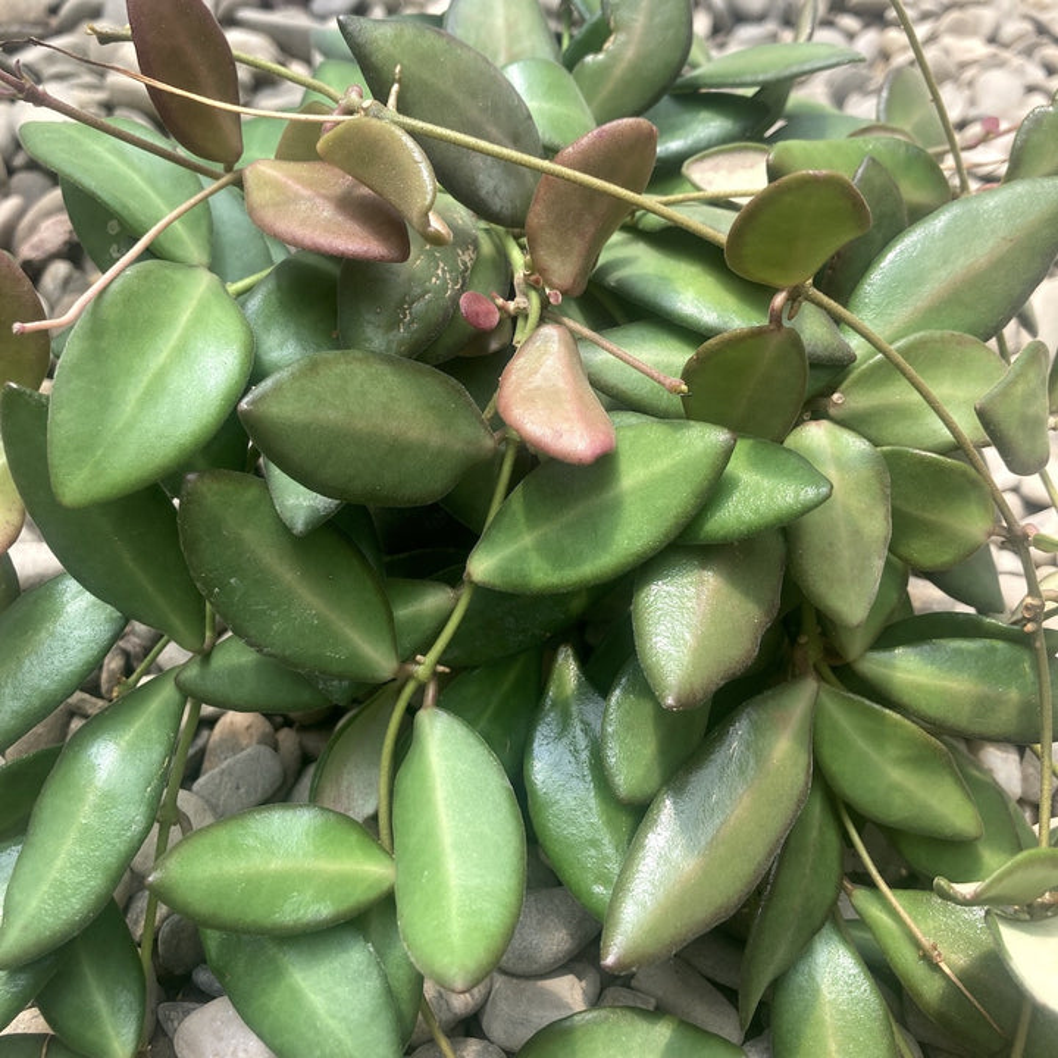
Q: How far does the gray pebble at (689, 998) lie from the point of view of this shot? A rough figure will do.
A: ~32 cm
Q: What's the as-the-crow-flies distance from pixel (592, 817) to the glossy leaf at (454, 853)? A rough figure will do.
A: ~3 cm
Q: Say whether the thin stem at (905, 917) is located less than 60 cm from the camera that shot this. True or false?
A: true
